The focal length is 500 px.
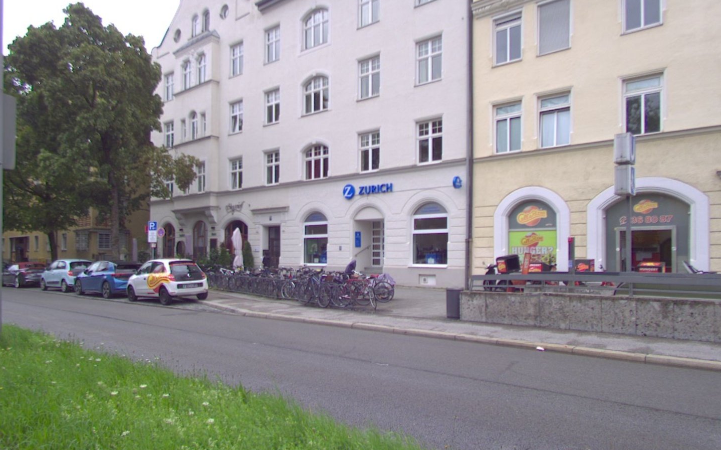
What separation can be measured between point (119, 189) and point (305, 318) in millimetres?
19473

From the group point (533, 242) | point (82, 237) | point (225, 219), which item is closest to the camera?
point (533, 242)

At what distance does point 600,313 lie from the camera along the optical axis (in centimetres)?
988

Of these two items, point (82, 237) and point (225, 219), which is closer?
point (225, 219)

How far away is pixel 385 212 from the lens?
23.4 m

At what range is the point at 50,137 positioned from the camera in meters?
24.4

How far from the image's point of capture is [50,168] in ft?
77.1

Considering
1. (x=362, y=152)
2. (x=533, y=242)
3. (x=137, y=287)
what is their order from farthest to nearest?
(x=362, y=152), (x=533, y=242), (x=137, y=287)

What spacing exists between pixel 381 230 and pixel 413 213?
3073mm

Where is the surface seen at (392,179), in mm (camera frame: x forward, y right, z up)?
(23207, 1453, 2046)

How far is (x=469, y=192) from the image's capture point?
67.8ft

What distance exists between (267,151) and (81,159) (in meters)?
10.0

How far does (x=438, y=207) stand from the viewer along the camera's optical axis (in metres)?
21.9

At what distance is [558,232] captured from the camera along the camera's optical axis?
1862cm

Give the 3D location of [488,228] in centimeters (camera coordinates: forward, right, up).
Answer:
(2019, 510, -15)

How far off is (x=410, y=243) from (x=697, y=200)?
10.5 m

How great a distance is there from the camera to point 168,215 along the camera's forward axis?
3504 cm

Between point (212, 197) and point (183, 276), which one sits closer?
point (183, 276)

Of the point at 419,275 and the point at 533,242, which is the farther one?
the point at 419,275

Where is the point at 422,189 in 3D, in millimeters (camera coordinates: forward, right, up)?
(22158, 2705, 1529)

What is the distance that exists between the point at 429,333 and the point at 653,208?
11.1m

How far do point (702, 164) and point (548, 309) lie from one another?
9.39 meters

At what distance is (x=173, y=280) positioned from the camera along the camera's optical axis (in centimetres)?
1673
